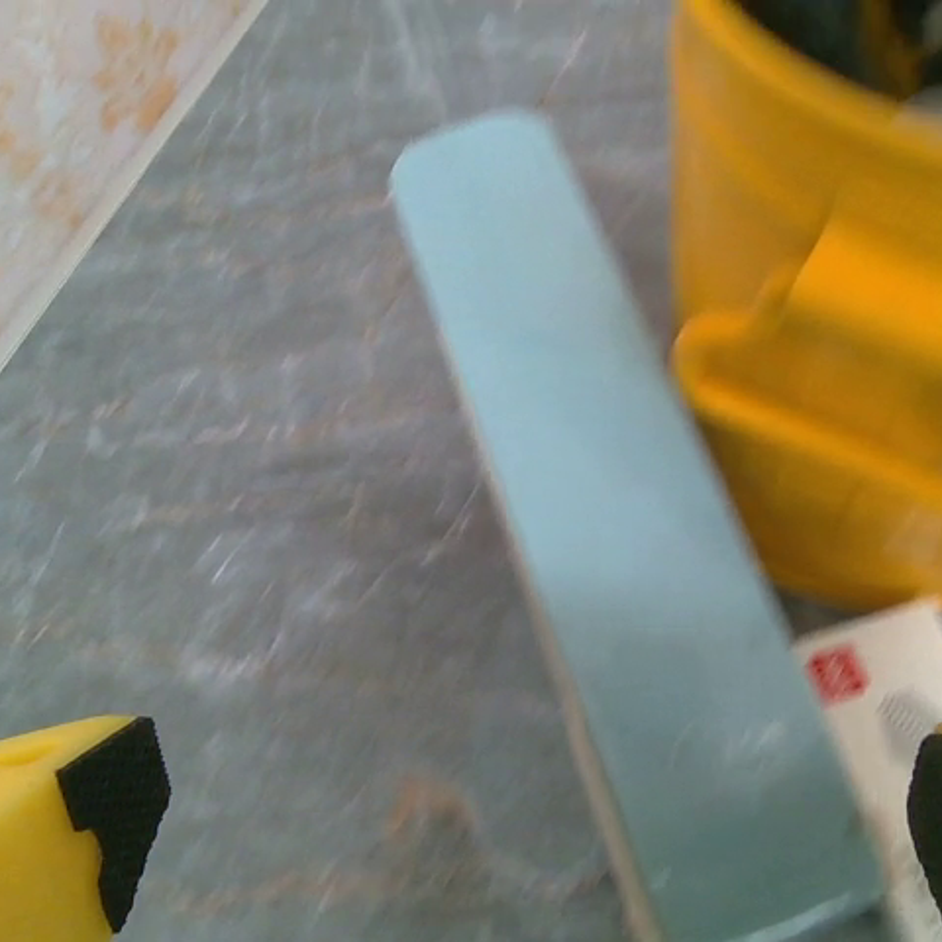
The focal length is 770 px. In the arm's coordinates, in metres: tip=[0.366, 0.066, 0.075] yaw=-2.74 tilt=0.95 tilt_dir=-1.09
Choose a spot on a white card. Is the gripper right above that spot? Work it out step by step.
White card: pixel (891, 678)
Where the gripper would land: (579, 805)
Offset right in the picture ≈ 0.058 m
Offset up in the picture ≈ 0.019 m
Picture right, in the arm's axes = (cos(yaw), sin(yaw)) = (cos(-2.74), sin(-2.74)) = (-0.920, -0.391)
Picture up, in the arm's axes = (-sin(yaw), cos(yaw)) = (0.391, -0.920)
Move = offset right × picture right + offset up × picture up = 0.058 × (-0.920, -0.391) + 0.019 × (0.391, -0.920) = (-0.046, -0.040) m
Target = tip + move = (0.366, 0.066) + (-0.046, -0.040) = (0.320, 0.026) m
Distance to move = √((-0.046)² + (-0.040)²) = 0.061 m
Lined up (within 0.02 m)? 0.061 ≥ 0.02, so no
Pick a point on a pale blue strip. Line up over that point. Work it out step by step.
Pale blue strip: pixel (597, 570)
Where the gripper would land: (579, 805)
Offset right in the picture ≈ 0.007 m
Offset up in the picture ≈ 0.027 m
Picture right, in the arm's axes = (cos(yaw), sin(yaw)) = (cos(-2.74), sin(-2.74)) = (-0.920, -0.391)
Picture up, in the arm's axes = (-sin(yaw), cos(yaw)) = (0.391, -0.920)
Move = offset right × picture right + offset up × picture up = 0.007 × (-0.920, -0.391) + 0.027 × (0.391, -0.920) = (0.004, -0.028) m
Target = tip + move = (0.366, 0.066) + (0.004, -0.028) = (0.370, 0.038) m
Distance to move = √(0.004² + (-0.028)²) = 0.028 m
Already lined up (within 0.02 m)? 0.028 ≥ 0.02, so no
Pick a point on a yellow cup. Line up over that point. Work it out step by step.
Yellow cup: pixel (891, 373)
Where the gripper would land: (579, 805)
Offset right in the picture ≈ 0.043 m
Offset up in the picture ≈ 0.037 m
Picture right, in the arm's axes = (cos(yaw), sin(yaw)) = (cos(-2.74), sin(-2.74)) = (-0.920, -0.391)
Picture up, in the arm's axes = (-sin(yaw), cos(yaw)) = (0.391, -0.920)
Move = offset right × picture right + offset up × picture up = 0.043 × (-0.920, -0.391) + 0.037 × (0.391, -0.920) = (-0.025, -0.051) m
Target = tip + move = (0.366, 0.066) + (-0.025, -0.051) = (0.341, 0.015) m
Distance to move = √((-0.025)² + (-0.051)²) = 0.057 m
Already lined up (within 0.02 m)? 0.057 ≥ 0.02, so no
